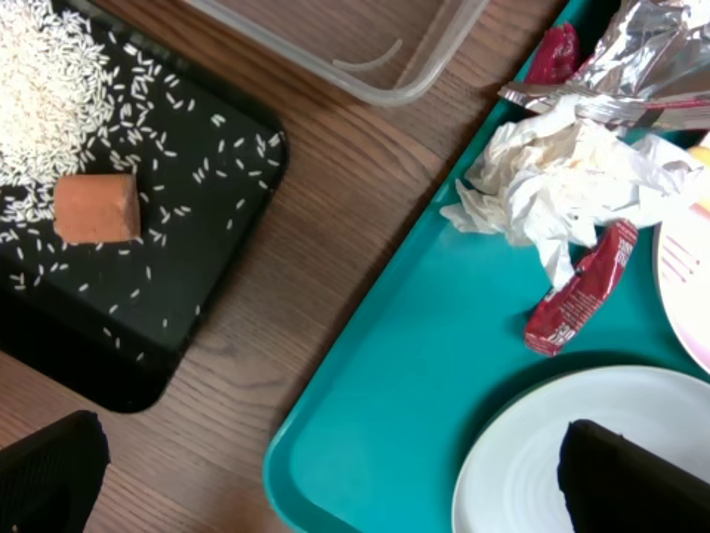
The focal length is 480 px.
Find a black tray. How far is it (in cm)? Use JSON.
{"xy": [107, 353], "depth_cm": 29.7}
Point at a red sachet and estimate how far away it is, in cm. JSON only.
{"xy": [564, 311], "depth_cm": 26.3}
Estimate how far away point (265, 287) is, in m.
0.29
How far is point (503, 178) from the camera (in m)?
0.22
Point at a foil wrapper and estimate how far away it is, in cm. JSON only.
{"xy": [682, 73], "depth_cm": 21.9}
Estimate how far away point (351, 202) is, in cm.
27.6
